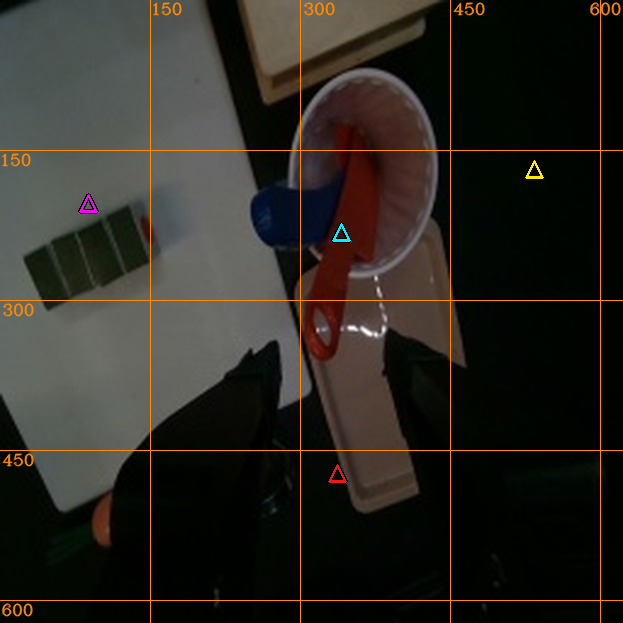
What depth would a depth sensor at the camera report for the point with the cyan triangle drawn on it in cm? 23.4
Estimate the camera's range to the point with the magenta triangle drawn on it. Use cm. 31.2
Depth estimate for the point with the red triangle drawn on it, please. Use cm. 39.6
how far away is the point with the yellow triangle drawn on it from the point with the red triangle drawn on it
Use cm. 29.7
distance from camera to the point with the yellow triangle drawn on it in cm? 36.0
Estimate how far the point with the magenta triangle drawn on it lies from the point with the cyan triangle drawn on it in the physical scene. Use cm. 22.0
